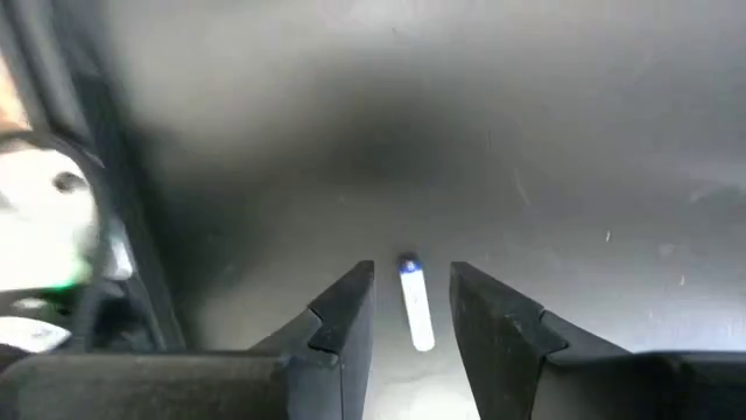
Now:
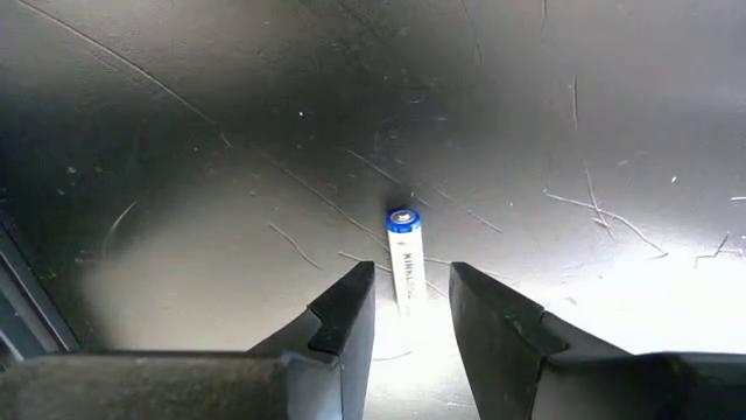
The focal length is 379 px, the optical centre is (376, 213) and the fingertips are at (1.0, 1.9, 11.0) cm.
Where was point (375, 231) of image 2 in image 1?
[392, 276]
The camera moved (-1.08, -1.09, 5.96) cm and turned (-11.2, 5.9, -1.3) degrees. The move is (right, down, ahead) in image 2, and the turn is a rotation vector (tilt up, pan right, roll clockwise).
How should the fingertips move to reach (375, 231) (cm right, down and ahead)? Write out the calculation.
Same point in image 1: (392, 276)
Lens distortion: small
Corrected for the turn = (392, 276) rotated by (11.2, -5.9, 1.3) degrees = (352, 201)
Disparity in y = 201 - 231 = -30 px
Pixels from centre = 201 - 213 = -12 px
Depth = (focal length * move down - pixels from centre * move ahead) / disparity = (379 * (-1.09) - (-12) * 5.96) / (-30) = (-413.11 - (-71.52)) / (-30) = -341.59 / (-30) = 11.4 cm
Right of the camera = (x - centre x) * depth / focal length = (375 - 376) * 11.4 / 379 = 0.0 cm
Down from the camera = (y - centre y) * depth / focal length = (231 - 213) * 11.4 / 379 = 0.5 cm
From the fingertips = (right, down, depth) - fingertips = (0.0, 0.5, 11.4) - (1.0, 1.9, 11.0) = (-1.0, -1.4, 0.4) cm
Is that point where the fingertips would close? maybe
